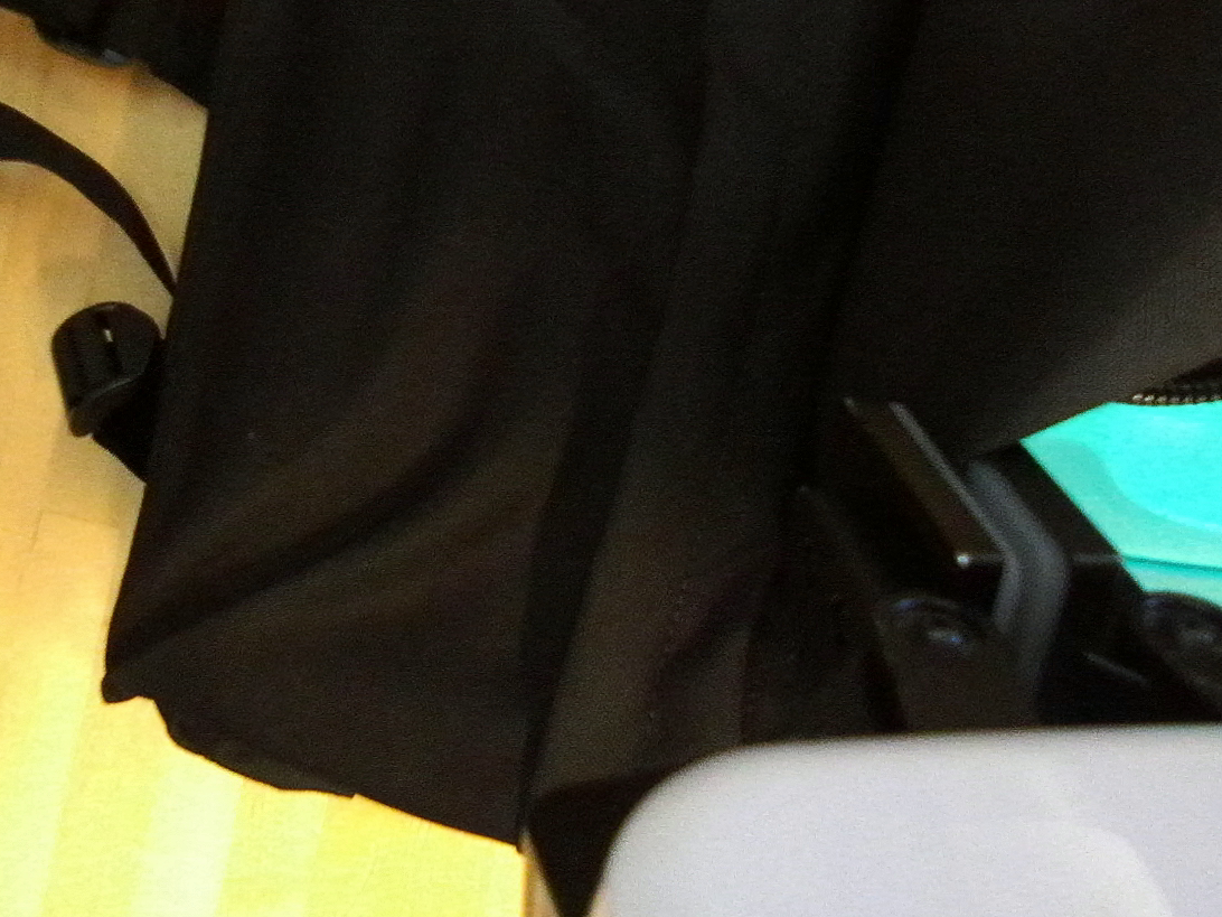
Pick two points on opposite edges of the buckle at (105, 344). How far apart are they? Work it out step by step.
Physical size: about 3.0 cm
Endpoints: (95, 304), (122, 407)
Apparent size = sqrt((122 - 95)^2 + (407 - 304)^2) = 106 px
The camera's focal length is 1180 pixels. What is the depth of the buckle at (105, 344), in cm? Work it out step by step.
Depth = focal length * physical size / apparent size = 1180 * 3.0 / 106 = 33.4 cm
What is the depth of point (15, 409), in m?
0.387
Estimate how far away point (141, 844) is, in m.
0.380
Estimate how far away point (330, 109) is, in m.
0.312
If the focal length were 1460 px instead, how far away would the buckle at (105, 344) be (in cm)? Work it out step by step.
Depth = focal length * physical size / apparent size = 1460 * 3.0 / 106 = 41.3 cm
